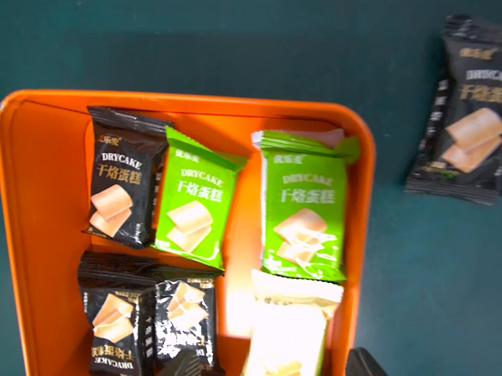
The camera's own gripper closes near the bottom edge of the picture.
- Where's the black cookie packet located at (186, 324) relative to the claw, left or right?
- I'd say left.
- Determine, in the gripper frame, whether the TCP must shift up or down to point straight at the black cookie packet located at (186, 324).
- Move the gripper down.
